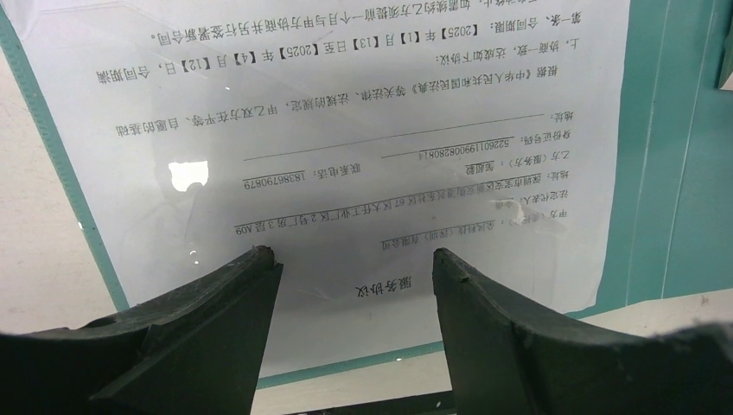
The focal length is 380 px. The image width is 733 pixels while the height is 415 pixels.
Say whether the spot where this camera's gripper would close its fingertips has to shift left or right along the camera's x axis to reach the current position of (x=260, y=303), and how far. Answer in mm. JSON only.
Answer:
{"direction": "left", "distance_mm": 30}

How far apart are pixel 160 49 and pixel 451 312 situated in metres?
0.12

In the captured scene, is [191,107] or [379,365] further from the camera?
[379,365]

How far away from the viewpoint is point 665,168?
16.8 cm

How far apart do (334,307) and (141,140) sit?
3.93 inches

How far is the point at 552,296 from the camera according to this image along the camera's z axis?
18.3 centimetres

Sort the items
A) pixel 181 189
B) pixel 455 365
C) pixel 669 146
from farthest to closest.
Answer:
pixel 669 146 → pixel 181 189 → pixel 455 365

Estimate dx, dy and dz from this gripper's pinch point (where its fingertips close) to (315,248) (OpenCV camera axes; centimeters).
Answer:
(-1.5, -0.2, 0.4)

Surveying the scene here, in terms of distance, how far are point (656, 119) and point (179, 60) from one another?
19.1 cm

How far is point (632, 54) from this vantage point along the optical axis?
0.15 metres

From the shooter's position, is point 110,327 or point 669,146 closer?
point 110,327

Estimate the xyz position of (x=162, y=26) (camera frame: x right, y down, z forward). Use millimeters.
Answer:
(-65, -60, 119)

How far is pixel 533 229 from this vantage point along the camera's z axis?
168 mm

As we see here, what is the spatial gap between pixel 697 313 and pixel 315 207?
220mm

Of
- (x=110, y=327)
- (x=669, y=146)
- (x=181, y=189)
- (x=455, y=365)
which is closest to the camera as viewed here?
(x=110, y=327)

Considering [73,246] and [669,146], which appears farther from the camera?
[669,146]

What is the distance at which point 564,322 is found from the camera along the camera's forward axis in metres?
0.08

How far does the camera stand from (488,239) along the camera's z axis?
16.6 centimetres

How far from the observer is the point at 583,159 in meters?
0.16

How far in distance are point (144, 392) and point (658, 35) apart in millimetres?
201

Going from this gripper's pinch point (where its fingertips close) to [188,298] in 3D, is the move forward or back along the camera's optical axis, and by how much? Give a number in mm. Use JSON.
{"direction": "back", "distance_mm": 60}

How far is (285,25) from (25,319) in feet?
0.50

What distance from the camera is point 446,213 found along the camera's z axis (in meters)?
0.16

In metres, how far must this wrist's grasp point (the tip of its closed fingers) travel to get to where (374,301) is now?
0.03

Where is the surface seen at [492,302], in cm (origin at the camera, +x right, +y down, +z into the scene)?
(3.0, 2.1, 8.8)

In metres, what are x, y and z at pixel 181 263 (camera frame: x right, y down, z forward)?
(-0.072, 0.020, 0.147)

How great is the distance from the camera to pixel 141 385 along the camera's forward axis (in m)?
0.06
